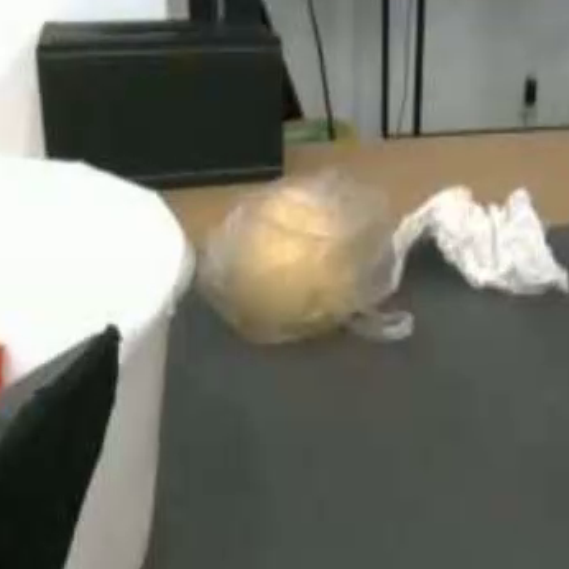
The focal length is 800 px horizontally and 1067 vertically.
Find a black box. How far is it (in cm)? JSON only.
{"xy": [155, 102], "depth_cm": 66.9}
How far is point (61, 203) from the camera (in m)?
0.362
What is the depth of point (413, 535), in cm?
33.1
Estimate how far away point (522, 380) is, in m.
0.430
